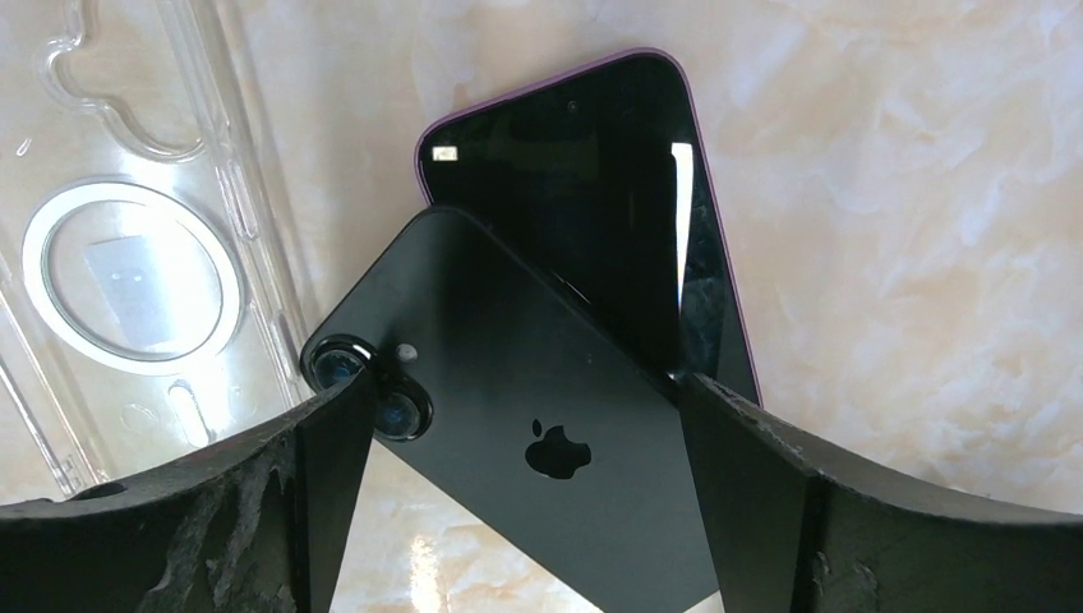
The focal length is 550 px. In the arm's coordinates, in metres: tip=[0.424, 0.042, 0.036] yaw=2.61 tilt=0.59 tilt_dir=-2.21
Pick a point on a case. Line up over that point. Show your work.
Case: pixel (152, 325)
Going straight down, the gripper lands at: (526, 382)
Gap right in the picture ≈ -0.105 m
Gap up in the picture ≈ 0.013 m
Picture right, in the arm's axes = (cos(yaw), sin(yaw)) = (cos(2.61), sin(2.61)) = (-0.862, 0.507)
Picture up, in the arm's axes = (-sin(yaw), cos(yaw)) = (-0.507, -0.862)
Move = gap right · picture right + gap up · picture up = -0.105 · (-0.862, 0.507) + 0.013 · (-0.507, -0.862) = (0.084, -0.064) m
Target = tip + move = (0.424, 0.042) + (0.084, -0.064) = (0.508, -0.022) m
Length of the move = √(0.084² + (-0.064)²) = 0.106 m
Lined up before moving (within 0.02 m)? 0.106 ≥ 0.02, so no
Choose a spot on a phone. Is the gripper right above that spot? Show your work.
Phone: pixel (524, 414)
Going straight down, the gripper lands at: (526, 382)
Gap right in the picture ≈ 0.000 m
Gap up in the picture ≈ -0.010 m
Picture right, in the arm's axes = (cos(yaw), sin(yaw)) = (cos(2.61), sin(2.61)) = (-0.862, 0.507)
Picture up, in the arm's axes = (-sin(yaw), cos(yaw)) = (-0.507, -0.862)
Move = gap right · picture right + gap up · picture up = 0.000 · (-0.862, 0.507) + (-0.010) · (-0.507, -0.862) = (0.005, 0.009) m
Target = tip + move = (0.424, 0.042) + (0.005, 0.009) = (0.429, 0.051) m
Length of the move = √(0.005² + 0.009²) = 0.010 m
Lined up (within 0.02 m)? 0.010 < 0.02, so yes
